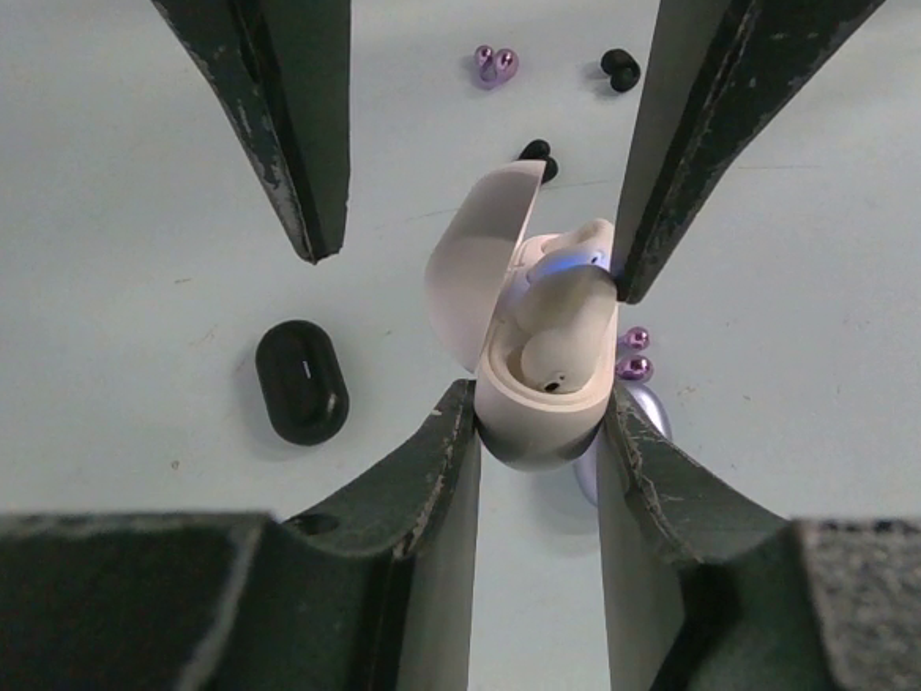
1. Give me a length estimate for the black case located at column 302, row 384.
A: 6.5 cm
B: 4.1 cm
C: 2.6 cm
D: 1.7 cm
A
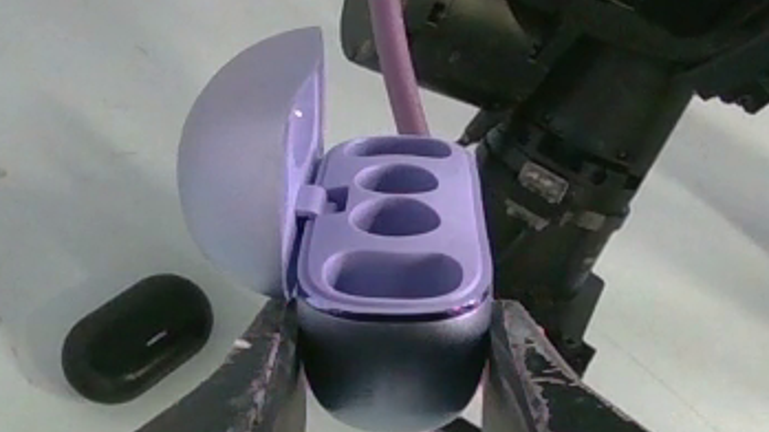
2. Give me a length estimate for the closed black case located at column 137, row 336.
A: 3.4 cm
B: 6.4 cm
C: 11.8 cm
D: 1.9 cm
B
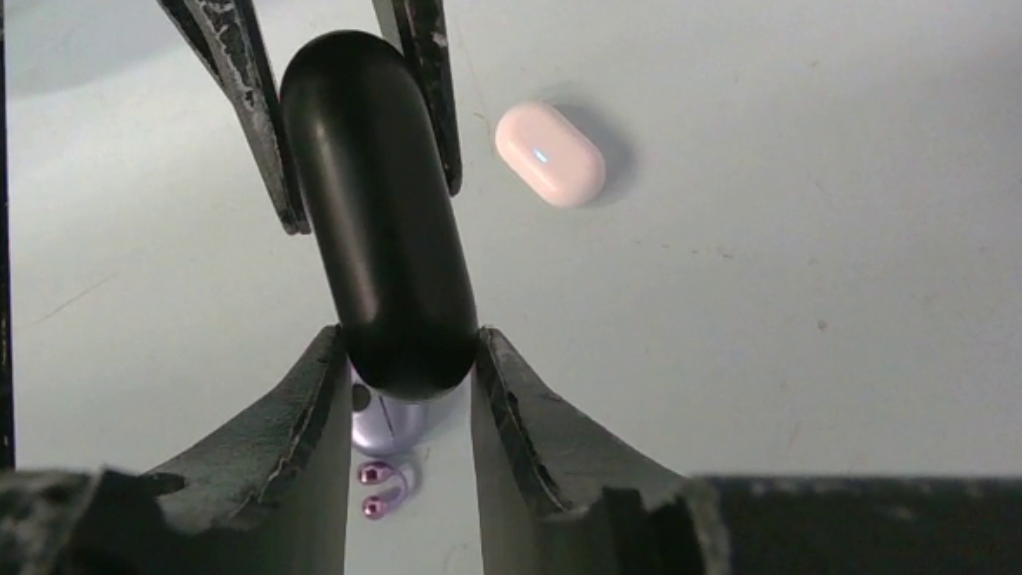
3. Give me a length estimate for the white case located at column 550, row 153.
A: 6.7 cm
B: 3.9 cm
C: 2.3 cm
A
